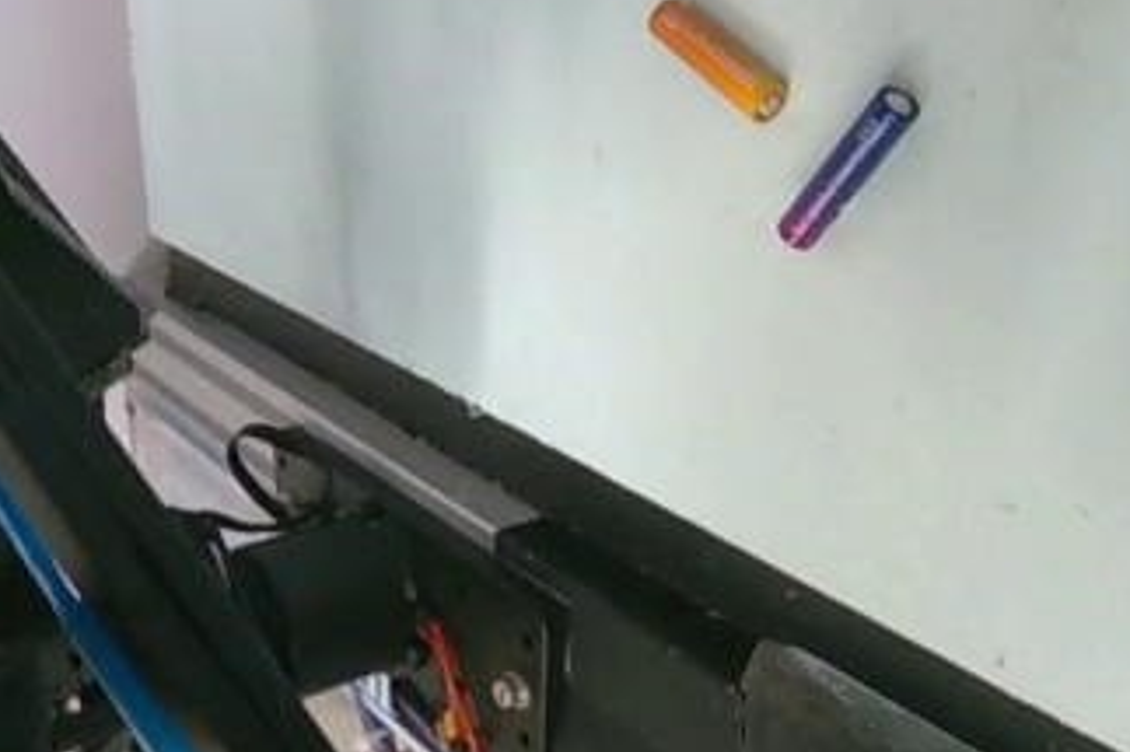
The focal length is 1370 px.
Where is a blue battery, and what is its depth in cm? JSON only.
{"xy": [890, 117], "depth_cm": 29.0}
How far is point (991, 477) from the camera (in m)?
0.299
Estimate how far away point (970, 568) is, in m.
0.310
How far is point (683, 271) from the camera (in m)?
0.368
